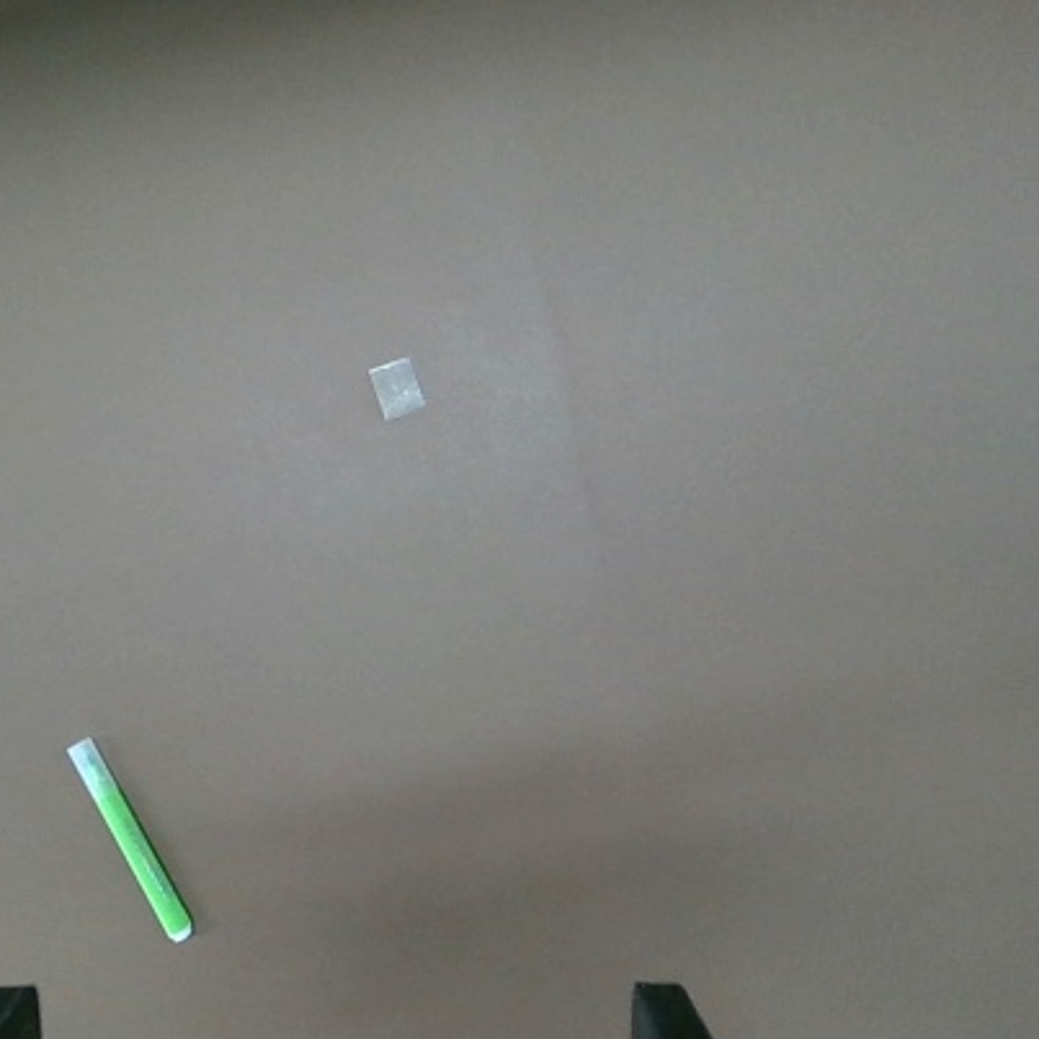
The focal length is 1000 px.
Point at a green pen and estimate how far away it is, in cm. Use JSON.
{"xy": [117, 810], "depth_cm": 58.5}
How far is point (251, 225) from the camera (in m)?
0.559
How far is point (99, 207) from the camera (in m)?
0.564
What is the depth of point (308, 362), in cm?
56.3
